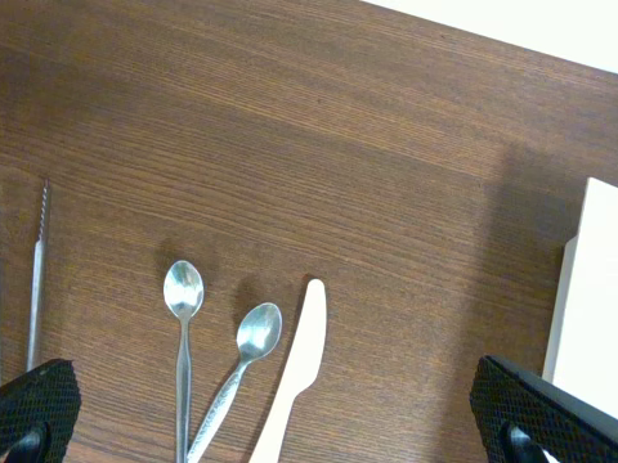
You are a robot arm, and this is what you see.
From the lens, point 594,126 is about 15.9 inches away.
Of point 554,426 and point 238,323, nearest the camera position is point 554,426.
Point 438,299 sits 13.0 inches from the camera.
